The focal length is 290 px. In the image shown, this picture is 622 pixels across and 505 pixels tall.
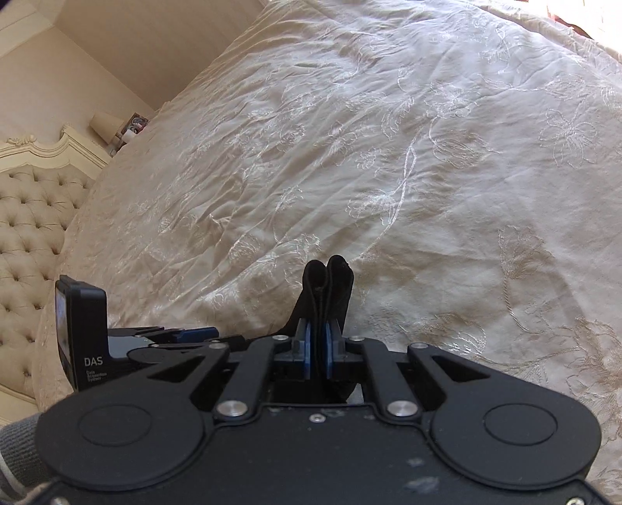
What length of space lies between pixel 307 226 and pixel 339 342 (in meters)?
0.235

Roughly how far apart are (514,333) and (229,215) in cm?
41.0

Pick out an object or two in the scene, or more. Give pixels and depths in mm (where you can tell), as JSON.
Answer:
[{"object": "pants", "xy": [329, 284]}, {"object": "embroidered bedspread", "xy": [428, 155], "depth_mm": 283}]

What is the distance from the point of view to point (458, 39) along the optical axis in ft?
1.154

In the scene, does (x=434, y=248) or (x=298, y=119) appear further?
(x=298, y=119)

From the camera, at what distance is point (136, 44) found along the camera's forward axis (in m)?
1.587

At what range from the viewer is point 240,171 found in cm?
48.0

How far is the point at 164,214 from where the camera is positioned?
59.0 cm

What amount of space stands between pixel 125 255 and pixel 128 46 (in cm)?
233.5

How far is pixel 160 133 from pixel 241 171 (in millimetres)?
949

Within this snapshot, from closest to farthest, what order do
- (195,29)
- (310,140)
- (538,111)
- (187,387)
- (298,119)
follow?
1. (187,387)
2. (538,111)
3. (310,140)
4. (298,119)
5. (195,29)

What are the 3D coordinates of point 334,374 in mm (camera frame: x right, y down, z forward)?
(5, 42, 96)

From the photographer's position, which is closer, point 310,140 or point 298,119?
point 310,140

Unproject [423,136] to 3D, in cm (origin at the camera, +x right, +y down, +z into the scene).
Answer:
(11.9, -13.7, 29.9)

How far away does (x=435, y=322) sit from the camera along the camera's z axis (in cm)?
21.2

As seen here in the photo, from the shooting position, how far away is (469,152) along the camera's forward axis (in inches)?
10.09

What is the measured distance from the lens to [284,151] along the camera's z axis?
17.02 inches

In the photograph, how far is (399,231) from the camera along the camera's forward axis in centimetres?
26.0
